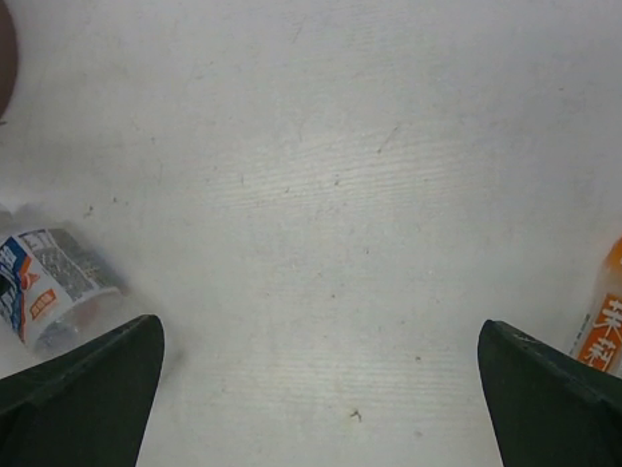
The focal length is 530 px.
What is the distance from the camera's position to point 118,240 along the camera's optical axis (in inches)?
16.61

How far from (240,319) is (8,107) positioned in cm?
26.8

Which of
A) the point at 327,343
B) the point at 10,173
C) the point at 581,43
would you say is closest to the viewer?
the point at 581,43

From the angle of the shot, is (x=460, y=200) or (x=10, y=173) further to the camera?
(x=10, y=173)

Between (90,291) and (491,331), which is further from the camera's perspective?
(90,291)

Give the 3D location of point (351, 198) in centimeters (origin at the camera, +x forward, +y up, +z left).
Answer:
(36.6, 2.4, -2.8)

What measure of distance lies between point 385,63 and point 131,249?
23.7 cm

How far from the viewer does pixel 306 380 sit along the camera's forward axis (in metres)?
0.378

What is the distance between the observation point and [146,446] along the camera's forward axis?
420mm

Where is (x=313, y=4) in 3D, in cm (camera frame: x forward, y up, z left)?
(37.2, 15.8, -0.2)

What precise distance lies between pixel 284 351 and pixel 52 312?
16.2cm

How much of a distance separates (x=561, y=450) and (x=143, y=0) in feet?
1.383

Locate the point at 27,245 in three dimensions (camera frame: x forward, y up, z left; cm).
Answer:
(38.4, -0.9, 20.4)

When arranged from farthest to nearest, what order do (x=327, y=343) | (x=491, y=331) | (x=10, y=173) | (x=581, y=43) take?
(x=10, y=173)
(x=327, y=343)
(x=581, y=43)
(x=491, y=331)

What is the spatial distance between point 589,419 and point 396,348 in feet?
0.921

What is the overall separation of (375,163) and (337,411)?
17.7cm

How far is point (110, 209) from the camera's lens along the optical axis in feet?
1.390

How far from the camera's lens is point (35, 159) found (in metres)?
0.444

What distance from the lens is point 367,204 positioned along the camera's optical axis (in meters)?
0.363

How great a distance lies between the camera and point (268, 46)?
1.254 ft

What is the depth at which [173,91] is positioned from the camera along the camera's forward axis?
40.5 cm

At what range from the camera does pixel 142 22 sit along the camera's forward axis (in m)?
0.411
